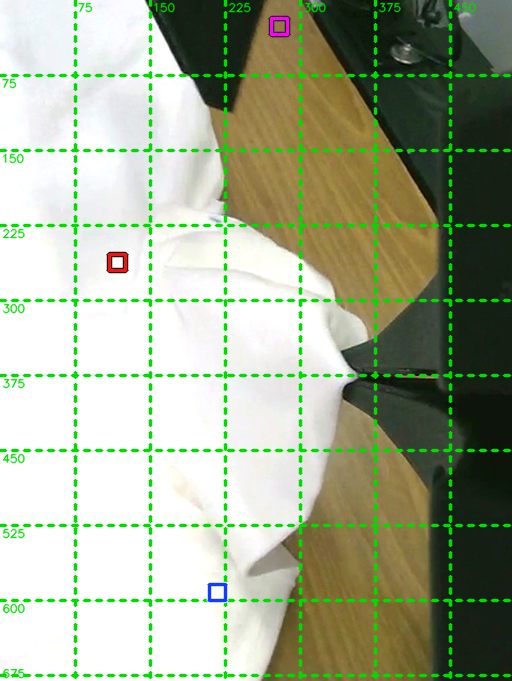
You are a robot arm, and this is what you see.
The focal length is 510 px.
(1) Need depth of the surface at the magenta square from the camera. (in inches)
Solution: ~17.8in
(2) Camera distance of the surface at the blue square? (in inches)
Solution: ~8.2in
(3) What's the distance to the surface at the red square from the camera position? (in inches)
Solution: ~11.9in
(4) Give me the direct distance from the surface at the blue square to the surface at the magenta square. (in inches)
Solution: ~18.0in
